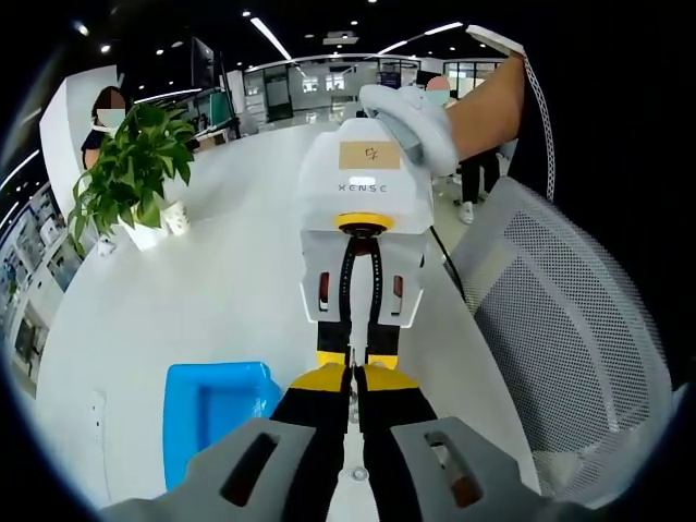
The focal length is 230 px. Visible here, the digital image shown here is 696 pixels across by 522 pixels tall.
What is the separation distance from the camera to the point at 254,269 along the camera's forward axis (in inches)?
13.45

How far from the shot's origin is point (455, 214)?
67.27 inches

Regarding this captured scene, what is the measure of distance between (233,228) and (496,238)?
1.549 ft

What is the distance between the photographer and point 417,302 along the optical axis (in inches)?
5.85

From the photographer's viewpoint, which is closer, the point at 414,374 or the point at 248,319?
the point at 414,374

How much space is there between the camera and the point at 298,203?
0.098 m

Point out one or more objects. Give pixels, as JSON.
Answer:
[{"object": "mesh chair", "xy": [565, 315]}]

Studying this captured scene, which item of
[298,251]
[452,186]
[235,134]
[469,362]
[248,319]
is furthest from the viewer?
[452,186]

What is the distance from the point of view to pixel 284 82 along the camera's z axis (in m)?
4.004

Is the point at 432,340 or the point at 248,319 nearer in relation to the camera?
the point at 432,340

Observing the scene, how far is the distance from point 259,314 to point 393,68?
229.67 inches

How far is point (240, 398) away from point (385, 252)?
21.1cm

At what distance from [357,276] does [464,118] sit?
24.1 centimetres

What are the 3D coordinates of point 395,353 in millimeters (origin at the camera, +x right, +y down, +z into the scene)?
(33, 63, 146)

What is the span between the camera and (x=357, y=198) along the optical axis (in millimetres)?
89

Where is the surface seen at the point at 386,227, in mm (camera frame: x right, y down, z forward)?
(17, -15, 102)

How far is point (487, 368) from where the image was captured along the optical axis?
0.660ft

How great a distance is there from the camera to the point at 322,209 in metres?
0.096
